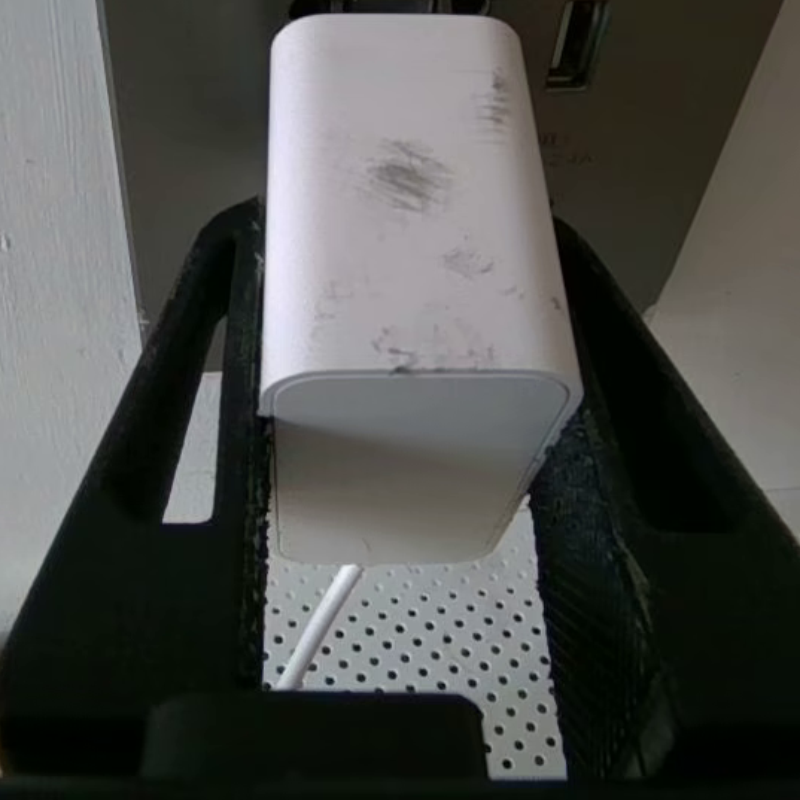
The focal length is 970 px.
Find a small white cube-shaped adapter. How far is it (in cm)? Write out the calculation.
Location: (417, 395)
Endpoints: (264, 288), (562, 288)
Apparent span = 562 - 264 = 298 px
True span: about 2.5 cm
Depth = focal length * true span / apparent span = 970 * 2.5 / 298 = 8.1 cm
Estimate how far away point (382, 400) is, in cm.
8.1
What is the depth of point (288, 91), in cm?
9.5
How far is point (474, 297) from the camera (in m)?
0.080
